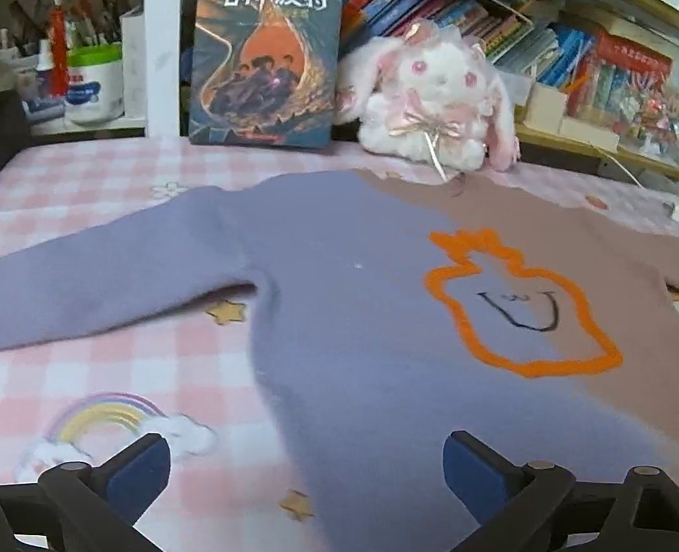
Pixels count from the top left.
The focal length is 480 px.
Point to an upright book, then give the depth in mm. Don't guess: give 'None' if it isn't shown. x=265, y=53, 496mm
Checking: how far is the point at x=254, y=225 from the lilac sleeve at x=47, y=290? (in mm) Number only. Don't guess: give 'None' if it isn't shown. 161
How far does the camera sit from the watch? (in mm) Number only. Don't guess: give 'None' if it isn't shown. None
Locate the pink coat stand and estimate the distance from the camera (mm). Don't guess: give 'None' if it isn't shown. None
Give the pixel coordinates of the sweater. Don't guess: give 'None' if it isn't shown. x=372, y=342
